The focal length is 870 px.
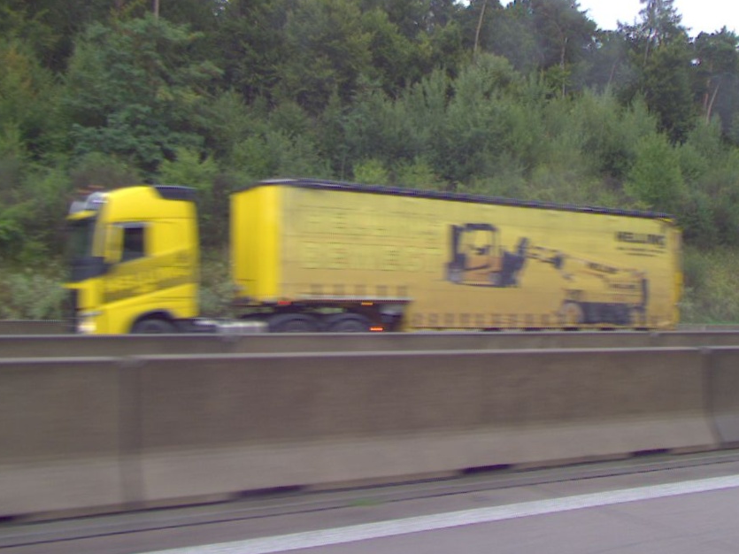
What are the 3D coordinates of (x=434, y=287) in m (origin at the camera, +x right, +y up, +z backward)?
(1.56, -0.24, -21.16)

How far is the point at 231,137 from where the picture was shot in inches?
2009

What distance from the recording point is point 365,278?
20.2 metres

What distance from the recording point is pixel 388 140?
55.2 metres

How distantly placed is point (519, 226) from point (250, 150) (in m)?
26.2

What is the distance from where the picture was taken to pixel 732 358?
946 centimetres

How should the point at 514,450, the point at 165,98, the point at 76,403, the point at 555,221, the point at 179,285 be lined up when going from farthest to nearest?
the point at 165,98, the point at 555,221, the point at 179,285, the point at 514,450, the point at 76,403

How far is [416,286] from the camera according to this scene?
20.9m

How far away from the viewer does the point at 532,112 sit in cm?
6092

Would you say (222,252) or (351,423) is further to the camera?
(222,252)

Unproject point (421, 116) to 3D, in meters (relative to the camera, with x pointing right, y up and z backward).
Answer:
(3.60, 10.57, -59.92)

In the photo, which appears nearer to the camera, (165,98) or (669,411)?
(669,411)

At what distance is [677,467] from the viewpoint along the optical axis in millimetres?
7475

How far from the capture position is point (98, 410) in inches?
234

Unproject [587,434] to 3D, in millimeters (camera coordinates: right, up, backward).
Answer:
(2040, -1412, -8102)

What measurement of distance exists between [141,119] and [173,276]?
27355 mm

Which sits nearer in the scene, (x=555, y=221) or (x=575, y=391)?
(x=575, y=391)

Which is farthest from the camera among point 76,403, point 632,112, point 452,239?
point 632,112

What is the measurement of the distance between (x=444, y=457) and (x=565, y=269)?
1701cm

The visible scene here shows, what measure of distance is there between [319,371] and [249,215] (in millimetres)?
12528

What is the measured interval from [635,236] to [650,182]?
85.9 ft

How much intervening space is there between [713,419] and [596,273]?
50.0 feet

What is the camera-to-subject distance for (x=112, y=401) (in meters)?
6.05
